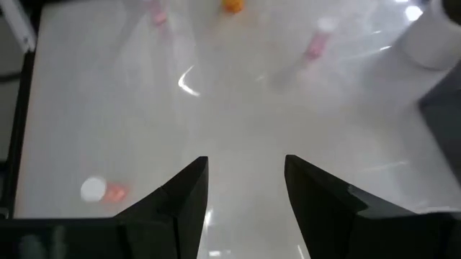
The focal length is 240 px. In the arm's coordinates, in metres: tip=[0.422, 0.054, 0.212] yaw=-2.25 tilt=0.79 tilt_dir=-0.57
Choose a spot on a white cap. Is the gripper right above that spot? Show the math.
White cap: at (94, 188)
Spot straight below the gripper: (255, 211)
Offset right in the image: about -0.220 m
Offset up in the image: about 0.028 m
Image right, in the arm's axes = (cos(yaw), sin(yaw)) = (cos(-2.25), sin(-2.25)) = (-0.628, -0.778)
Image up, in the arm's axes = (-sin(yaw), cos(yaw)) = (0.778, -0.628)
Move = offset right * image right + offset up * image up = -0.220 * (-0.628, -0.778) + 0.028 * (0.778, -0.628) = (0.160, 0.154) m
Goal = tip + move = (0.422, 0.054) + (0.160, 0.154) = (0.582, 0.208) m
Distance to move = sqrt(0.160^2 + 0.154^2) = 0.222 m
Lined up (within 0.02 m)? 0.222 >= 0.02, so no
